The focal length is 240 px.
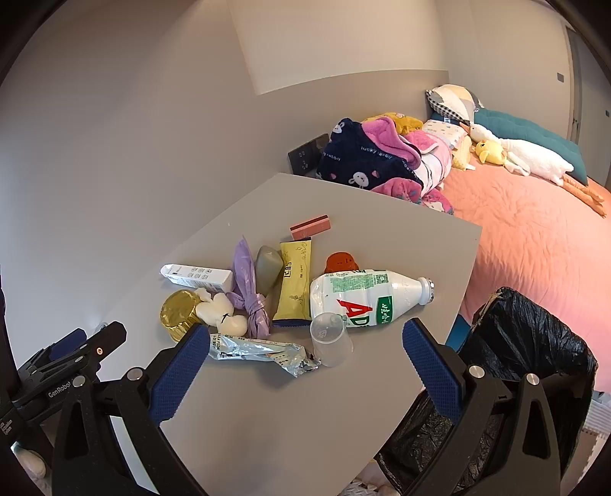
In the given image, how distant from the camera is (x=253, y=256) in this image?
1.233 ft

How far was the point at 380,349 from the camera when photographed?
23.0 centimetres

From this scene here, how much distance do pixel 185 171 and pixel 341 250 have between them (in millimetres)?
343

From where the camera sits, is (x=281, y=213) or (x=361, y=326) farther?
(x=281, y=213)

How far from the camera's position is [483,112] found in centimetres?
113.7

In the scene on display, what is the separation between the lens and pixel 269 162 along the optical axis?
0.552m

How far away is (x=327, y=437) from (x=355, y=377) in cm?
7.0

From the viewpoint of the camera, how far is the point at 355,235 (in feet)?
1.178

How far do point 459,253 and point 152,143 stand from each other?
1.803 feet

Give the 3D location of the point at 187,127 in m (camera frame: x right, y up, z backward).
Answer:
(-0.234, 0.256, -0.367)

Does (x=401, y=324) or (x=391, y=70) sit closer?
(x=401, y=324)

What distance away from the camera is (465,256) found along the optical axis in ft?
0.923

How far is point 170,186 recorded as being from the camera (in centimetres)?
39.2

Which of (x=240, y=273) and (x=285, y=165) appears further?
(x=285, y=165)

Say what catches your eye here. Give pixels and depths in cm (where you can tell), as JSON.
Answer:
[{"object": "white drink bottle", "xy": [363, 298], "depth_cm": 23.9}, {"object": "orange cover", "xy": [535, 237]}, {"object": "clear cup", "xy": [330, 340]}, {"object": "silver wrapper", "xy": [260, 349], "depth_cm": 22.6}, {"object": "yellow sachet", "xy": [296, 284], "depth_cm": 28.7}, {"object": "black bag", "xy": [523, 343]}]

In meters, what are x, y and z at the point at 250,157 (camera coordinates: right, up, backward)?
(-0.132, 0.234, -0.506)

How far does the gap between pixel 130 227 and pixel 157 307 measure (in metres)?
0.167

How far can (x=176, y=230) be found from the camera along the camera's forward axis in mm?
437
